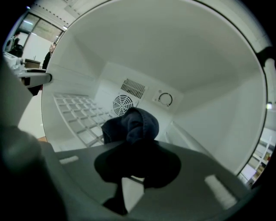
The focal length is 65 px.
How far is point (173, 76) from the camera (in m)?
0.143
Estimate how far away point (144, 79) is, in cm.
21.3
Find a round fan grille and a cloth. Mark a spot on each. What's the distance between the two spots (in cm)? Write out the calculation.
Round fan grille: pixel (123, 104), depth ≈ 23.3 cm
Cloth: pixel (134, 124), depth ≈ 10.0 cm
Gap across the image ≈ 6.5 cm
Depth gap = 23.3 - 10.0 = 13.3 cm
Total distance = √(gap across the image² + depth gap²) = √(6.5² + 13.3²) = 14.8 cm
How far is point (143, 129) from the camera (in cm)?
9.4
